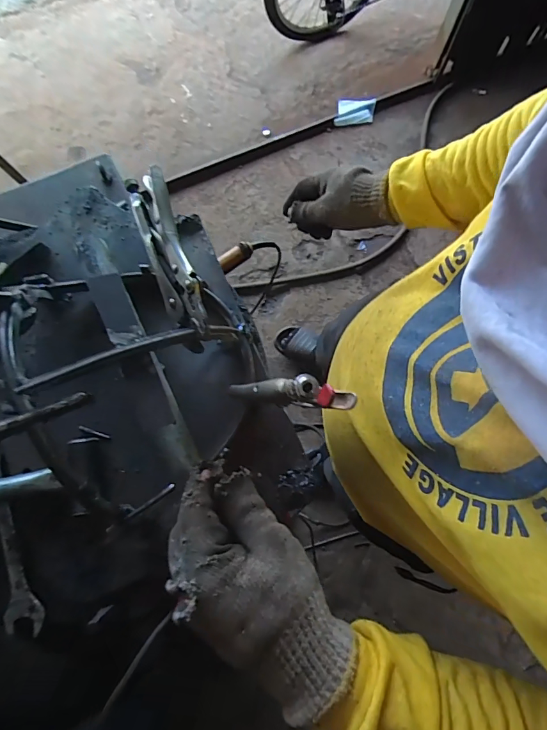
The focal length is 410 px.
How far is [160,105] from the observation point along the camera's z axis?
150.9 centimetres

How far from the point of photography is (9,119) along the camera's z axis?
1496 mm

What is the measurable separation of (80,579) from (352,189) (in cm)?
49.8

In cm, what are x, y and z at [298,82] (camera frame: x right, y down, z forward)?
(9.8, -106.6, 153.9)

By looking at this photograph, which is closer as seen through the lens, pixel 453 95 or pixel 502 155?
pixel 502 155

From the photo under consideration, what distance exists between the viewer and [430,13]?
5.419 feet

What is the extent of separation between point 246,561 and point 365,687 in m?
0.098

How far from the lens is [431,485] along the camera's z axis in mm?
241

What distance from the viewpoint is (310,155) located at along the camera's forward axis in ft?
4.683

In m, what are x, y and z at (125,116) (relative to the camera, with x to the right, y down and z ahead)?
(-0.528, -0.892, 1.500)

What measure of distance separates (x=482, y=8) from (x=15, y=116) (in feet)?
5.378

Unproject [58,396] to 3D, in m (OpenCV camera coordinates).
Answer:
(-0.168, 0.024, 0.334)

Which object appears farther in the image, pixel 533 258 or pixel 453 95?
pixel 453 95

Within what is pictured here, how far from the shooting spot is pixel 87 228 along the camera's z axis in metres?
0.473

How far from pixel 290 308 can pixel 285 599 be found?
113.4 cm

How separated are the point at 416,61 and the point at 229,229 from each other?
3.271 feet

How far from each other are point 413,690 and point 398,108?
1.684 m

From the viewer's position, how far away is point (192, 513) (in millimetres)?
277

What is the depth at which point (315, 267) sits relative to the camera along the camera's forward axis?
4.421 feet

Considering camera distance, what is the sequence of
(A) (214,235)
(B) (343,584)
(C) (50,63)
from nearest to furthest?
1. (B) (343,584)
2. (A) (214,235)
3. (C) (50,63)

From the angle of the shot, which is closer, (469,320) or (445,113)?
(469,320)

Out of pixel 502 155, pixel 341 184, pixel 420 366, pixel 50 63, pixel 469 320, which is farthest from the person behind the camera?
pixel 50 63

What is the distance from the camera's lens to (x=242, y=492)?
0.294 m
